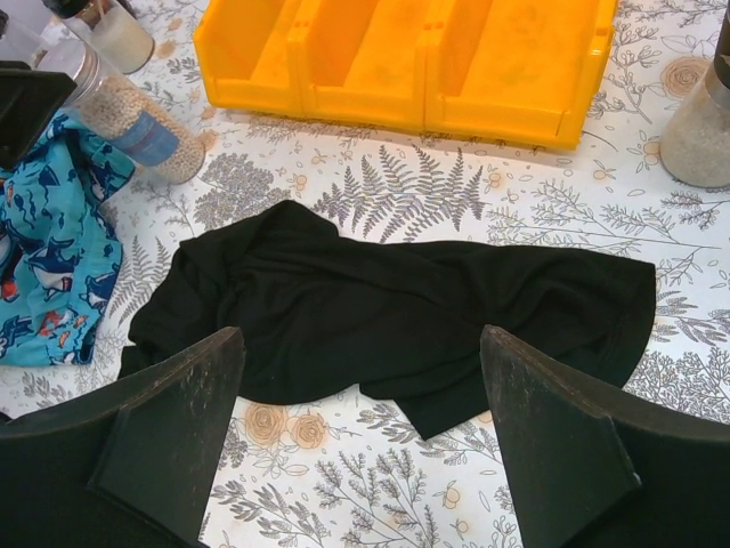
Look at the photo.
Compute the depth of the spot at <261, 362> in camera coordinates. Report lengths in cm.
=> Around 36.7 cm.
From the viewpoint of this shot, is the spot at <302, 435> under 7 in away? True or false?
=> false
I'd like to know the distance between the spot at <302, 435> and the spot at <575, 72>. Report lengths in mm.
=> I'd say 375 mm.
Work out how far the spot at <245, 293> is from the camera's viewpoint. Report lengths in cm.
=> 38.0 cm from the camera.
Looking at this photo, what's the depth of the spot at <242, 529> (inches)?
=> About 13.9 in.
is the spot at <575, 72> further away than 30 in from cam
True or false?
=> false
